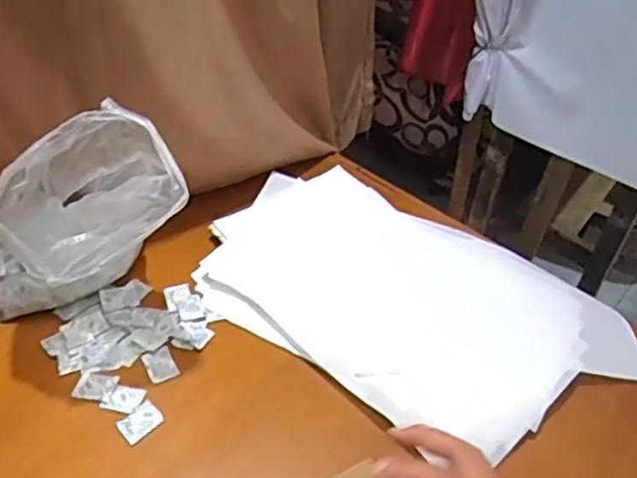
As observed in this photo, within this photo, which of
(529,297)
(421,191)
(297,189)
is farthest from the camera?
(421,191)

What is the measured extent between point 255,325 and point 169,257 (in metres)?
0.144

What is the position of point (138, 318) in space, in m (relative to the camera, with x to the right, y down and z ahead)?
(-0.198, 0.088, 0.712)

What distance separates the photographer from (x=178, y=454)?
2.005 feet

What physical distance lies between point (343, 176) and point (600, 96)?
0.767m

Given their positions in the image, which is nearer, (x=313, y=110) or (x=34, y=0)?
(x=34, y=0)

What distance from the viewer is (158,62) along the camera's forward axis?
0.672m

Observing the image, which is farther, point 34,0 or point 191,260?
point 191,260

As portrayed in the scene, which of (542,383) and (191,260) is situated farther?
(191,260)

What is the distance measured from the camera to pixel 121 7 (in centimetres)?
60.5

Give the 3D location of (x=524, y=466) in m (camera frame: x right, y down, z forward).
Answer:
(0.220, 0.242, 0.686)

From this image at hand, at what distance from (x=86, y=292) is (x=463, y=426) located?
1.394ft

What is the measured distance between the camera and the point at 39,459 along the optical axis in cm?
60.1

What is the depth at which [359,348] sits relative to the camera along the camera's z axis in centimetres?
69.5

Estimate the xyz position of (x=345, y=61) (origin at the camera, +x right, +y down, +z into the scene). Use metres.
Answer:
(0.043, -0.285, 1.037)

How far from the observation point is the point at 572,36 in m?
1.345

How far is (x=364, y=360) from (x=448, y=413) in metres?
0.101

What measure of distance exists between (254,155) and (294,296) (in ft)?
0.687

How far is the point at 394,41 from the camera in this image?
6.091 feet

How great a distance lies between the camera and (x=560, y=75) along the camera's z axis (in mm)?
1442

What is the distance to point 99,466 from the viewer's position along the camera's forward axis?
60.1 centimetres

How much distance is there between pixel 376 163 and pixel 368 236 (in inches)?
49.45

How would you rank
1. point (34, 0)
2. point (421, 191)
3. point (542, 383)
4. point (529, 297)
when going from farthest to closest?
point (421, 191)
point (529, 297)
point (542, 383)
point (34, 0)
